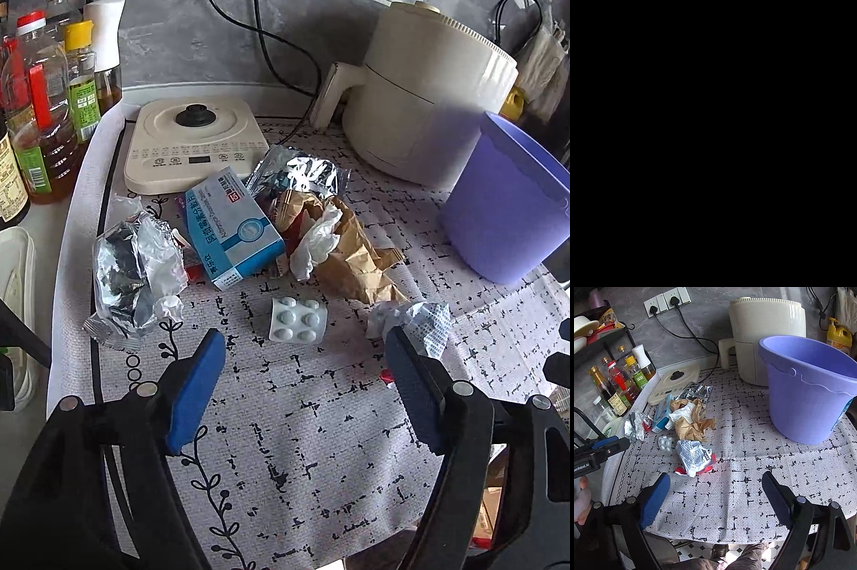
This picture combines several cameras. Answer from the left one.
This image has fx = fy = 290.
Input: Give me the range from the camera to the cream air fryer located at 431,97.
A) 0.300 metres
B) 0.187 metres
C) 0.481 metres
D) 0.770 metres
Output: A
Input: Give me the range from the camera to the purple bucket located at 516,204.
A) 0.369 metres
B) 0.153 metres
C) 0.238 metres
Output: C
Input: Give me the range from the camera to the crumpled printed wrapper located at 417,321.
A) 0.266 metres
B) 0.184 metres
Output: B
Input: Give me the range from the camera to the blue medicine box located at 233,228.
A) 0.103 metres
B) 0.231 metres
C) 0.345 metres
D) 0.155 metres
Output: B
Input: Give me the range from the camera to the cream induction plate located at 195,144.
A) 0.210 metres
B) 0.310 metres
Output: B
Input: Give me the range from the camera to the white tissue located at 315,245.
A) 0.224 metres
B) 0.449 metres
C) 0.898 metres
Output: A
